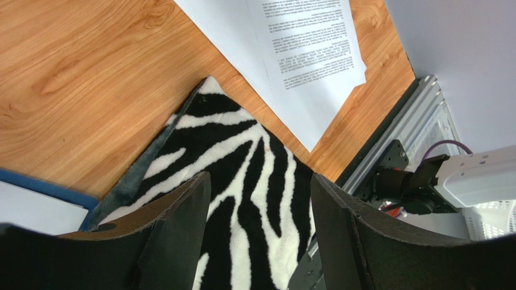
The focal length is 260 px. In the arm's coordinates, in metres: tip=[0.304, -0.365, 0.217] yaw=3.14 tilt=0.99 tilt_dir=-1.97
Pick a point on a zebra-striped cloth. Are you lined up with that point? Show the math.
Zebra-striped cloth: pixel (242, 139)
Going straight down, the gripper lands at: (187, 164)
Offset right in the image: about 0.063 m
Offset up in the image: about 0.030 m
Image right, in the arm's axes = (cos(yaw), sin(yaw)) = (cos(3.14), sin(3.14)) = (-1.000, 0.002)
Image up, in the arm's axes = (-sin(yaw), cos(yaw)) = (-0.002, -1.000)
Move = offset right * image right + offset up * image up = 0.063 * (-1.000, 0.002) + 0.030 * (-0.002, -1.000) = (-0.063, -0.030) m
Target = tip + move = (0.304, -0.365) + (-0.063, -0.030) = (0.241, -0.395) m
Length of the move = sqrt((-0.063)^2 + (-0.030)^2) = 0.070 m
Lined up (within 0.02 m)? 0.070 >= 0.02, so no
